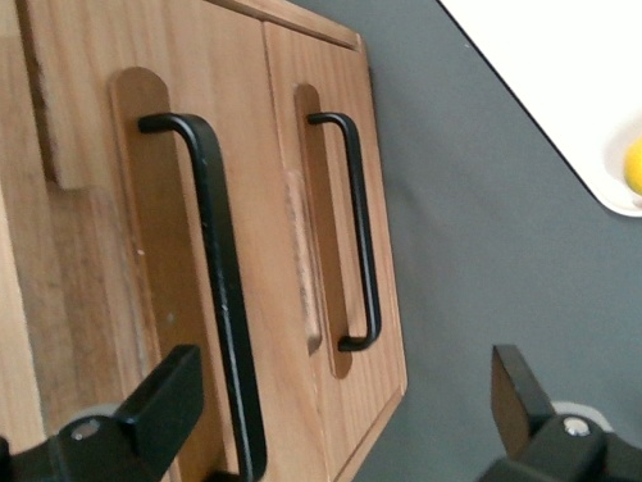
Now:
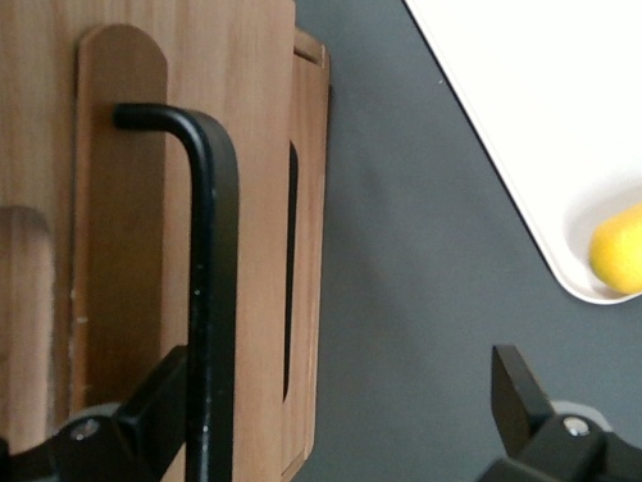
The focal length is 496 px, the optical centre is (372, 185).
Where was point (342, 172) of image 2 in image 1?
[392, 141]
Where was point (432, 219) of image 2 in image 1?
[479, 169]
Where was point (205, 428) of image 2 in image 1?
moved
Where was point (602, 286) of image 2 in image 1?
[641, 199]
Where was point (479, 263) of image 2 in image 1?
[528, 199]
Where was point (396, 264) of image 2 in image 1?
[454, 214]
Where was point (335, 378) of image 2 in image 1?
[416, 323]
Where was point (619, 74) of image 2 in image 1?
[627, 8]
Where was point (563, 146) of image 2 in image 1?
[586, 82]
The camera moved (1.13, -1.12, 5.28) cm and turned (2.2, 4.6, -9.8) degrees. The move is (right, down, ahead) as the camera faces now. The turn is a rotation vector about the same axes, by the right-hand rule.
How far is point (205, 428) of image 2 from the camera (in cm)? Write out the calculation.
In image 1: it moved, so can't triangulate
Estimated depth ~ 11.8 cm
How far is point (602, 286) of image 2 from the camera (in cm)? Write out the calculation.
In image 1: (641, 199)
Lens distortion: small
Without the rotation = (641, 199) rotated by (-2.2, -4.6, 9.8) degrees = (585, 258)
Disparity in y = 258 - 286 = -28 px
Pixels from centre = 258 - 185 = 73 px
Depth = (focal length * move down - pixels from centre * move ahead) / disparity = (496 * (-1.12) - 73 * 5.28) / (-28) = (-555.52 - 385.44) / (-28) = -940.96 / (-28) = 33.6 cm
